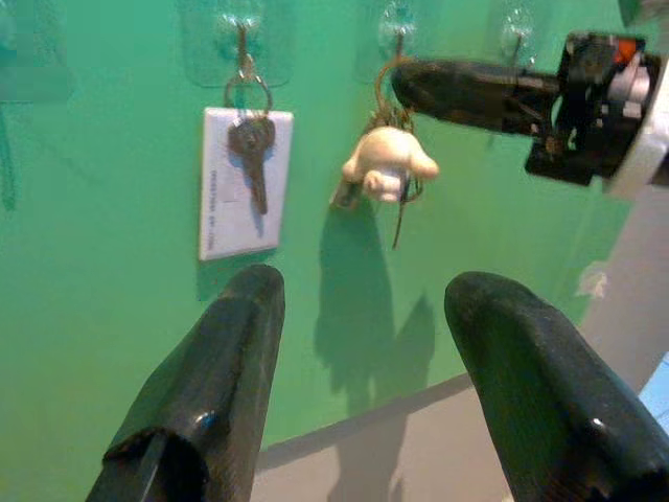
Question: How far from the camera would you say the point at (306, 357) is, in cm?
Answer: around 33.2 cm

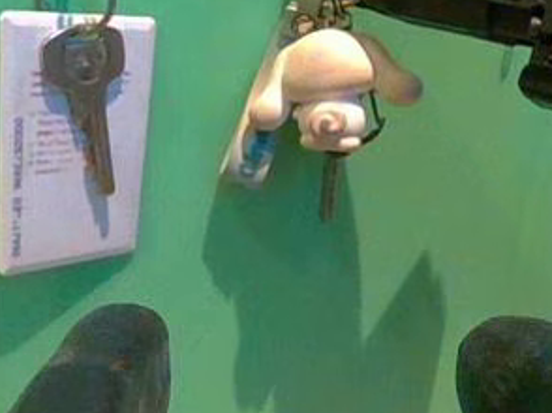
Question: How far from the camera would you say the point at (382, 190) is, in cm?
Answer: around 31.5 cm

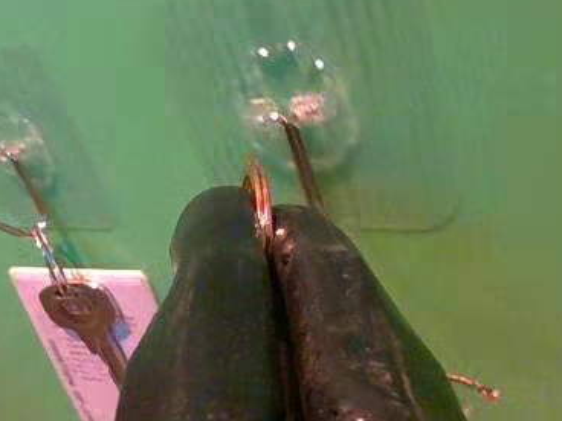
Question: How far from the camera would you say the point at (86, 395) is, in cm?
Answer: around 21.3 cm

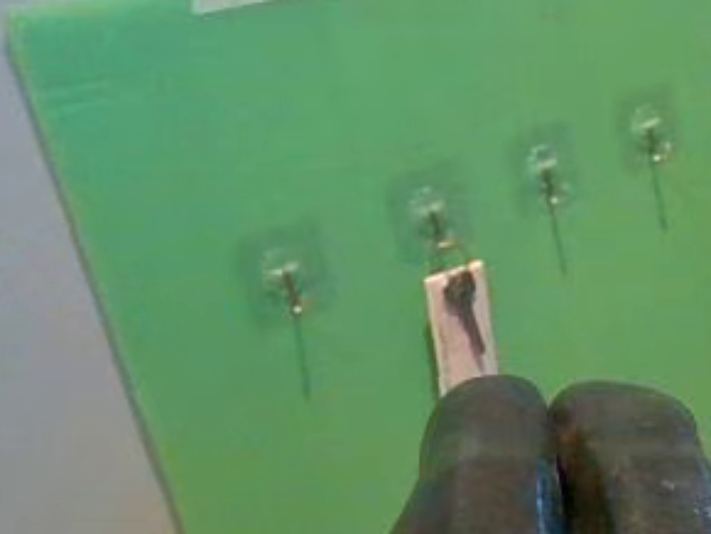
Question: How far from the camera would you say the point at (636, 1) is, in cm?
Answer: around 64.3 cm

